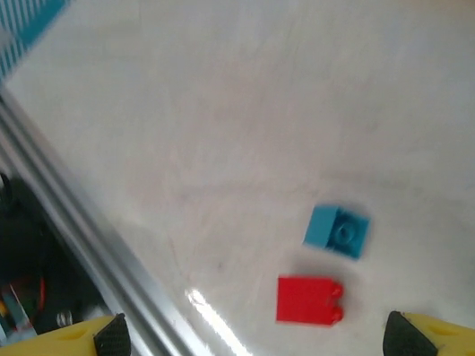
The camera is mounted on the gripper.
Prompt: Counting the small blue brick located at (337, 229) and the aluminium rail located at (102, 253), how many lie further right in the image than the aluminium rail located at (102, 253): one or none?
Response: One.

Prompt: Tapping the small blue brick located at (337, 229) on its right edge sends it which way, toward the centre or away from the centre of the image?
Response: Toward the centre.

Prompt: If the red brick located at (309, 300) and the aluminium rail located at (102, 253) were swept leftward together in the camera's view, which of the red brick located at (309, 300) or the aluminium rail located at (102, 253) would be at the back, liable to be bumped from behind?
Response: The red brick.

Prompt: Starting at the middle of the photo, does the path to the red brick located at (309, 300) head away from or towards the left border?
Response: Away from.

